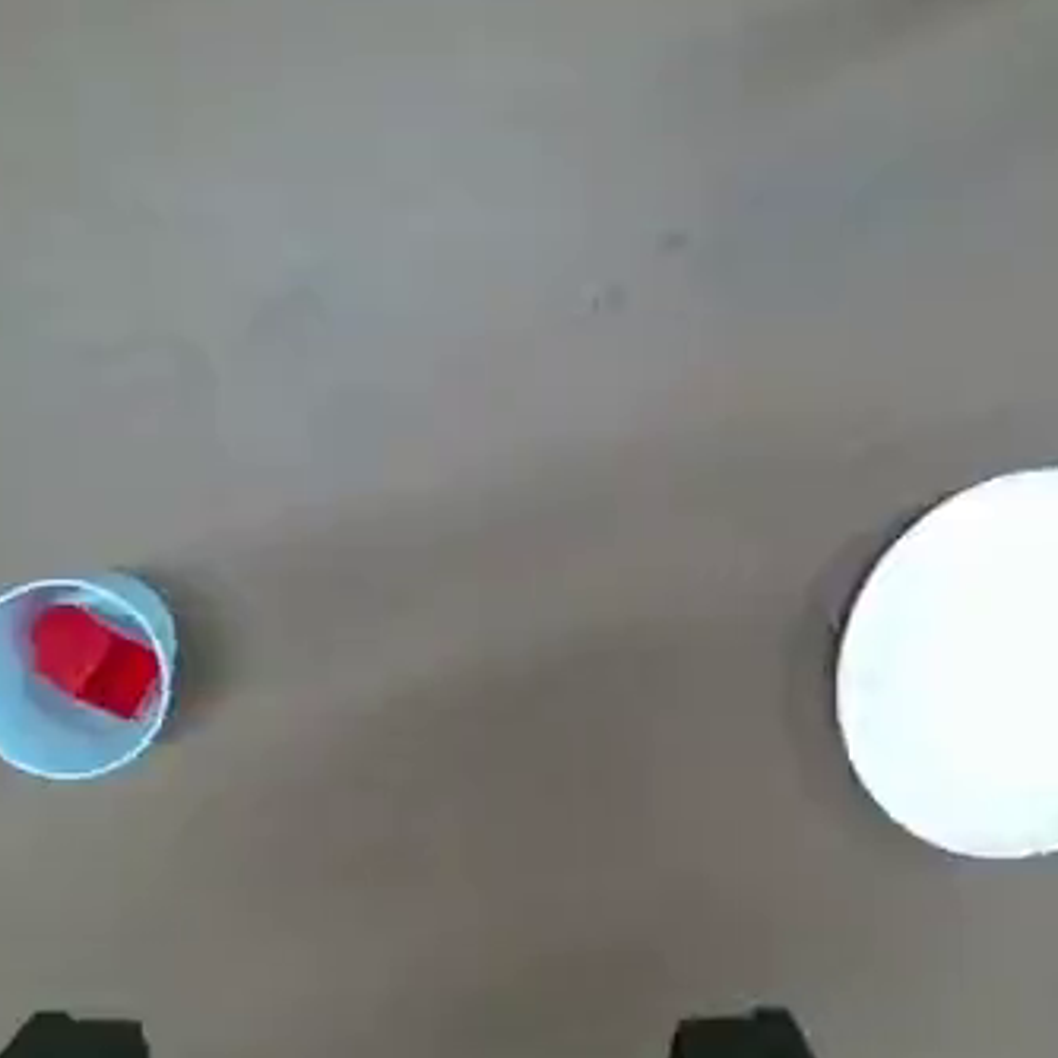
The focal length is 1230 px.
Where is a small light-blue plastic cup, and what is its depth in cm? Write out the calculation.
Location: (30, 726)
Endpoints: (57, 577), (80, 779)
Size in pixels = √((80 − 57)² + (779 − 577)²) = 203 px
Real size ≈ 8.0 cm
Distance = focal length × real size / size in pixels = 1230 × 8.0 / 203 = 48.5 cm
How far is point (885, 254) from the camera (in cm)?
53.1
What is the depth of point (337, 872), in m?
0.567
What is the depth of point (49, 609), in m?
0.486
